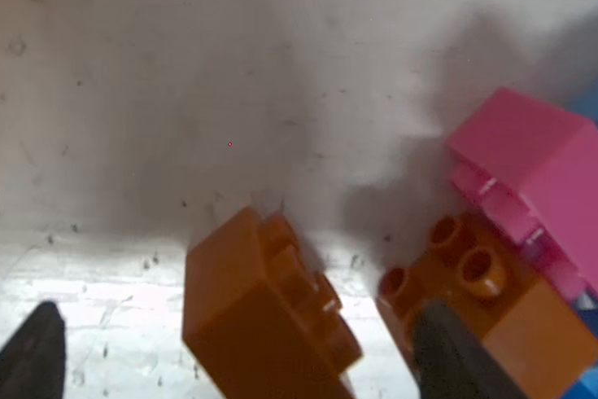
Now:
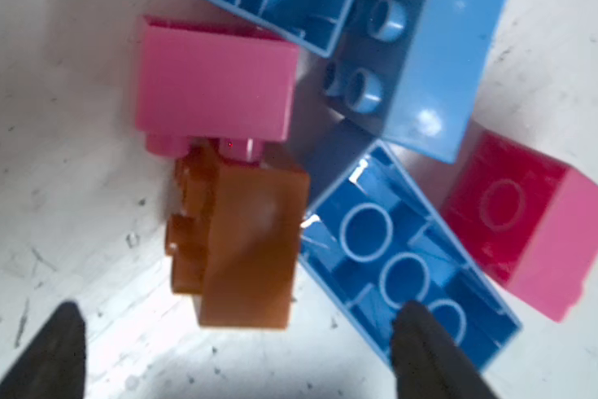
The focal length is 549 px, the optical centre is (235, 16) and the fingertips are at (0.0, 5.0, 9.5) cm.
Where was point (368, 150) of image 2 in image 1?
out of view
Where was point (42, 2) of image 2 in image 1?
[441, 16]
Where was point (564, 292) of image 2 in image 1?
out of view
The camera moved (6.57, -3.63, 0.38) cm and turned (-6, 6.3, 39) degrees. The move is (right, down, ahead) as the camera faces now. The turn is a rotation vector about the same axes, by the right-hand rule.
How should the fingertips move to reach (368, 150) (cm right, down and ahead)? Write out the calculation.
In image 1: out of view, so can't triangulate
Depth ≈ 12.3 cm
Right of the camera ≈ 3.0 cm
Down from the camera ≈ 2.8 cm
Offset = (right, down, depth) - fingertips = (3.0, 2.8, 12.3) - (0.0, 5.0, 9.5) = (3.0, -2.2, 2.8) cm
Is that point where the fingertips would close? no
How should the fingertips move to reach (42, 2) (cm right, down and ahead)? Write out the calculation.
In image 1: (441, 16)
Lens distortion: small
Corrected for the turn = (441, 16) rotated by (6, -6.3, -39) degrees = (318, -145)
Shift in x = 318 - 42 = 276 px
Pixels from centre = 318 - 235 = 83 px
Depth = (focal length × move right - pixels from centre × move ahead) / shift = (549 × 6.57 - 83 × 0.38) / 276 = (3606.93 - 31.54) / 276 = 3575.39 / 276 = 13.0 cm
Right of the camera = (x - centre x) × depth / focal length = (42 - 235) × 13.0 / 549 = -4.6 cm
Down from the camera = (y - centre y) × depth / focal length = (2 - 16) × 13.0 / 549 = -0.3 cm
Offset = (right, down, depth) - fingertips = (-4.6, -0.3, 13.0) - (0.0, 5.0, 9.5) = (-4.6, -5.3, 3.5) cm
Is that point where the fingertips would close? no
